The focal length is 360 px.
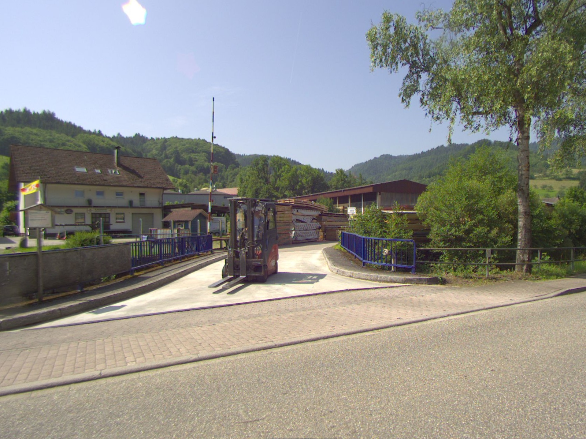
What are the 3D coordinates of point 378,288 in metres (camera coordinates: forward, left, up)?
(8.60, -2.07, -1.59)

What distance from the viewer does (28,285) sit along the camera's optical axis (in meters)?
6.88

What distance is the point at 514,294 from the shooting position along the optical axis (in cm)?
789

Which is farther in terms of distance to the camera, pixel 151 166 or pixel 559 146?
pixel 151 166

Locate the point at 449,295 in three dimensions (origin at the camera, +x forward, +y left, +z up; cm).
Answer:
(785, -346, -161)

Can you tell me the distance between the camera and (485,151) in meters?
25.5

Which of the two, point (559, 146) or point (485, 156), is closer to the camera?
point (559, 146)

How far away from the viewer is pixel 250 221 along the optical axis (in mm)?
9584

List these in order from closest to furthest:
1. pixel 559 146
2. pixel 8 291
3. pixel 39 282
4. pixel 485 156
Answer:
pixel 8 291
pixel 39 282
pixel 559 146
pixel 485 156

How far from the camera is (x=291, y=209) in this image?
29295 mm

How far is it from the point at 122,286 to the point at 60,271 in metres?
1.20

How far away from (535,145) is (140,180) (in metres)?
46.1

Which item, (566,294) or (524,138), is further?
(524,138)

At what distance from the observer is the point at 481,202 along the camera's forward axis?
21.2 m

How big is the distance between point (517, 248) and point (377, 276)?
15.3 ft

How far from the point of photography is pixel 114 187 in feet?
160

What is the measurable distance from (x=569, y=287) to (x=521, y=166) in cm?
363

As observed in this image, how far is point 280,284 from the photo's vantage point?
8.77 m

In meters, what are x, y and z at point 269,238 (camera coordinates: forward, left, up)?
(10.63, 0.69, -0.55)

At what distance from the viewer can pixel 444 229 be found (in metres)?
24.9

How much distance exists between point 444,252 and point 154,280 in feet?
62.5

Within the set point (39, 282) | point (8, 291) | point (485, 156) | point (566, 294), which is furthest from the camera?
point (485, 156)

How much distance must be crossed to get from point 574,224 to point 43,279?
4902 centimetres
